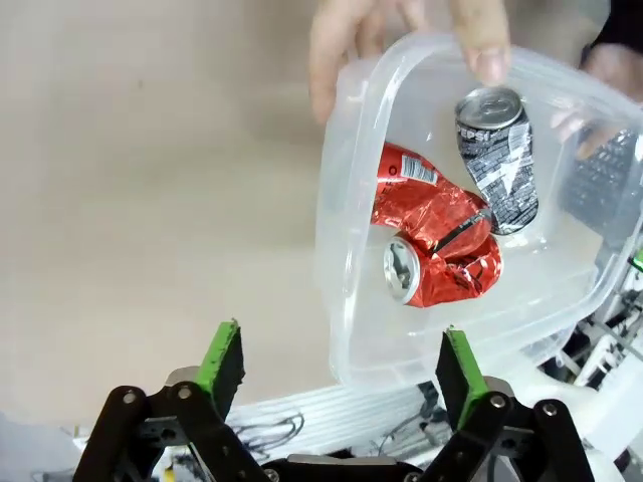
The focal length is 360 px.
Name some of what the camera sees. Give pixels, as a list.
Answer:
- red can (442, 242)
- tub (337, 201)

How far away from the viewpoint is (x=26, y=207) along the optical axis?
0.827ft

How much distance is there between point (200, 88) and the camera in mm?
288

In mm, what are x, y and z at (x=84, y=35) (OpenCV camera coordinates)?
(-184, -172, 216)

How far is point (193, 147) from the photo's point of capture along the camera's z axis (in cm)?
31.0

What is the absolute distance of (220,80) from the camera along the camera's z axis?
294 mm

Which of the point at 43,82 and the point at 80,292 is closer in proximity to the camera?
the point at 43,82

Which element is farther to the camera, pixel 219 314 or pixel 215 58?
pixel 219 314

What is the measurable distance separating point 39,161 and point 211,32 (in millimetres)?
185

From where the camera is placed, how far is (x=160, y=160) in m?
0.30

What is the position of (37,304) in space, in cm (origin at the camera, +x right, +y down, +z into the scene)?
(-27.2, 5.5, 28.4)

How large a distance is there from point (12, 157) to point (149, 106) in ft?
0.44

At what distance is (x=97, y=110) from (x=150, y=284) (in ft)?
0.57

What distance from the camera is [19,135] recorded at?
22.7cm

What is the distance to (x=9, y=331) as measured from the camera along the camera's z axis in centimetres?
27.4

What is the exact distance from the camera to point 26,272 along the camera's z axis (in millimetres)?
269

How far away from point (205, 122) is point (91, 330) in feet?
0.79
